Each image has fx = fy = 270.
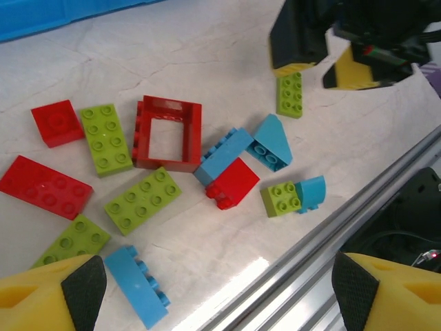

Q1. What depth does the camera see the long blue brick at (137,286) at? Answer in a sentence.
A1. The z-distance from the camera to the long blue brick at (137,286) is 208 mm.

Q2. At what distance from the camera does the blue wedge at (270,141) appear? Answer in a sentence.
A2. Measured from the camera, the blue wedge at (270,141) is 284 mm away.

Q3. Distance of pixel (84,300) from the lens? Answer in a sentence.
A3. The camera is separated from pixel (84,300) by 80 mm.

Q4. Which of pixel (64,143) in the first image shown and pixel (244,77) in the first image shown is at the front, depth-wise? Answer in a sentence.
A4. Of pixel (64,143) in the first image shown and pixel (244,77) in the first image shown, the shallower in depth is pixel (64,143) in the first image shown.

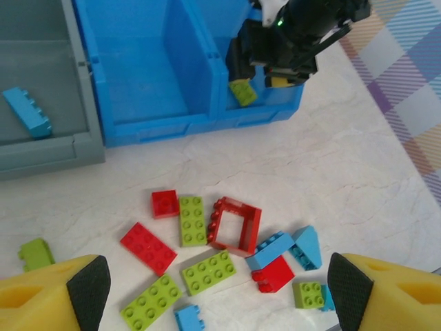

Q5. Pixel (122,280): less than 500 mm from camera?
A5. Yes.

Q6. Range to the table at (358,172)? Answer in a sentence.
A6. The table at (358,172) has a depth from the camera of 507 mm.

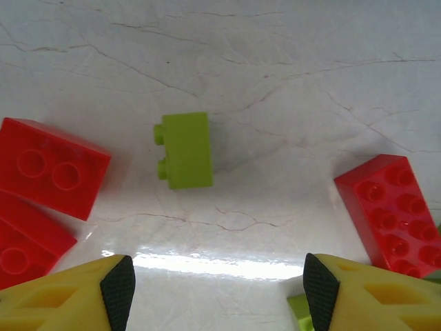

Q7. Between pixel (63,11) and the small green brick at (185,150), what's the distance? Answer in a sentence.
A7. The estimated distance from the small green brick at (185,150) to pixel (63,11) is 97 mm.

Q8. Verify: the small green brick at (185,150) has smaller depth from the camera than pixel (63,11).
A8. Yes.

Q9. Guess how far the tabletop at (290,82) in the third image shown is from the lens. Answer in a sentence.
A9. The picture puts the tabletop at (290,82) in the third image shown at a depth of 144 mm.

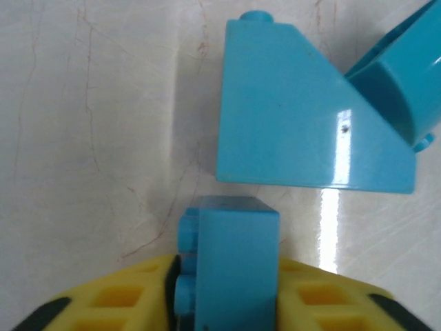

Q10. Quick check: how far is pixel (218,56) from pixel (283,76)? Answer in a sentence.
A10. The real-world distance between pixel (218,56) and pixel (283,76) is approximately 39 mm.

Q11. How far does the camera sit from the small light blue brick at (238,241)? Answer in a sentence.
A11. The camera is separated from the small light blue brick at (238,241) by 64 mm.

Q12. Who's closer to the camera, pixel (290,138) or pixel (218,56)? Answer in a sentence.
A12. Out of pixel (290,138) and pixel (218,56), closest to the camera is pixel (290,138).

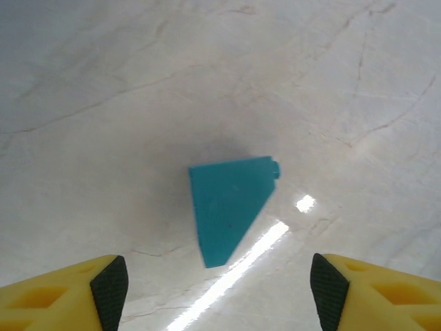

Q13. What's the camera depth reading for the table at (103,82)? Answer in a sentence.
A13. In this image, the depth of the table at (103,82) is roughly 145 mm.

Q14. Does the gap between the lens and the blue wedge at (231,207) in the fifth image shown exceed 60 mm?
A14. Yes.

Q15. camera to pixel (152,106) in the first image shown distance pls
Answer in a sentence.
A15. The distance between the camera and pixel (152,106) in the first image shown comes out to 269 mm.

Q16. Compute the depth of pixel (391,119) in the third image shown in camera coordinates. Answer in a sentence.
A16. Pixel (391,119) in the third image shown lies at roughly 149 mm from the camera.

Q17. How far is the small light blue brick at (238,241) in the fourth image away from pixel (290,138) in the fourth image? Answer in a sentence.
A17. The 3D distance between the small light blue brick at (238,241) in the fourth image and pixel (290,138) in the fourth image comes to 27 mm.

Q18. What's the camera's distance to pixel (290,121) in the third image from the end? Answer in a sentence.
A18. Looking through the camera, pixel (290,121) in the third image from the end is about 146 mm away.

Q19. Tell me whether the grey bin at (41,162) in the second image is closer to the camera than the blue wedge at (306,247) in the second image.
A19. Yes.

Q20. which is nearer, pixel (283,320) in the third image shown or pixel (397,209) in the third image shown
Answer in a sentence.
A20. Of pixel (283,320) in the third image shown and pixel (397,209) in the third image shown, the camera is closer to pixel (397,209) in the third image shown.

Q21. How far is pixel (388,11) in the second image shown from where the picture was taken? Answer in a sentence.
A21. Pixel (388,11) in the second image shown is at a depth of 630 mm.

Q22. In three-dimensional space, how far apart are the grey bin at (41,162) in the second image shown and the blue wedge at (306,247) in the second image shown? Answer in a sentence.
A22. The distance of the grey bin at (41,162) in the second image shown from the blue wedge at (306,247) in the second image shown is about 347 mm.

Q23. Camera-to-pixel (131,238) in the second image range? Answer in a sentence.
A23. The scene depth at pixel (131,238) in the second image is 320 mm.

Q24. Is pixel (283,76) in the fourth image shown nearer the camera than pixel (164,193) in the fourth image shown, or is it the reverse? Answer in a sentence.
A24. Of pixel (283,76) in the fourth image shown and pixel (164,193) in the fourth image shown, the one in front from the camera's view is pixel (283,76) in the fourth image shown.

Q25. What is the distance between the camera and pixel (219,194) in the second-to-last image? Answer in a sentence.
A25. From the look of it, pixel (219,194) in the second-to-last image is 93 mm from the camera.

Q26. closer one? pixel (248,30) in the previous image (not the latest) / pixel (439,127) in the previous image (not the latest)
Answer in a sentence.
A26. Between pixel (439,127) in the previous image (not the latest) and pixel (248,30) in the previous image (not the latest), the nearer to the camera turns out to be pixel (248,30) in the previous image (not the latest).

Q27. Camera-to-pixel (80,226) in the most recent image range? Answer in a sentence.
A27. The estimated depth of pixel (80,226) in the most recent image from the camera is 145 mm.

